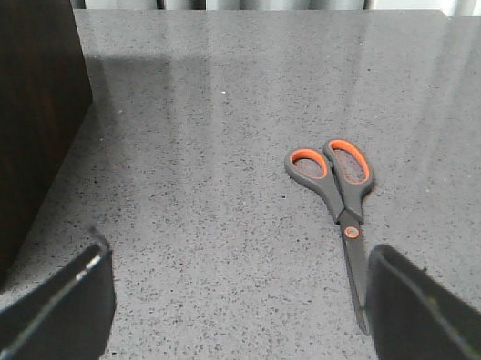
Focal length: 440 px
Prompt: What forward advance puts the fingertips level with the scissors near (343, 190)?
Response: 25.0 cm

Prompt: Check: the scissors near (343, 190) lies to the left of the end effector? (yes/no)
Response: no

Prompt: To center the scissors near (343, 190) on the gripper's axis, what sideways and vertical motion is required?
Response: right by 8.7 cm, down by 9.5 cm

